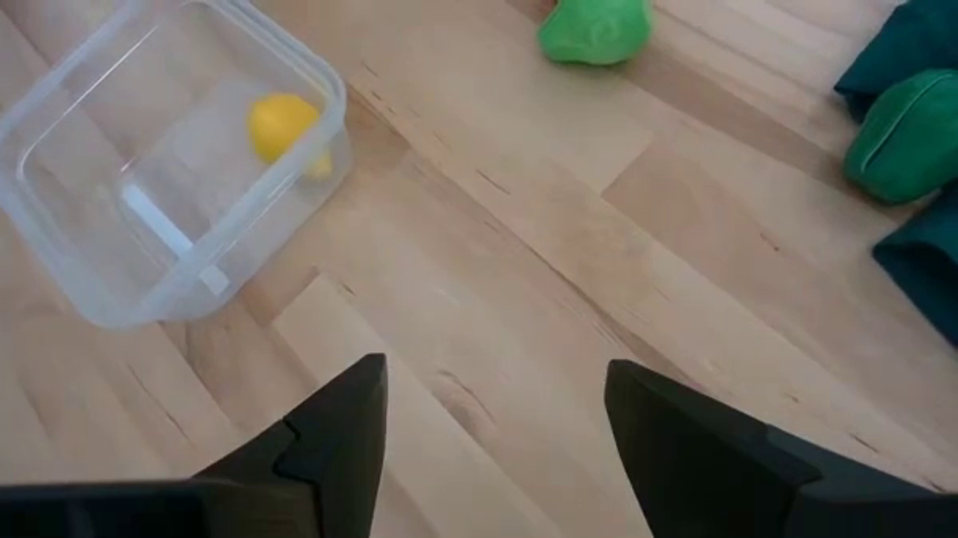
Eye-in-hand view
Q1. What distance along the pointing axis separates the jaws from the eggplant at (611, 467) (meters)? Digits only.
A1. No eggplant in view

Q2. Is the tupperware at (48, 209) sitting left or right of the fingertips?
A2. left

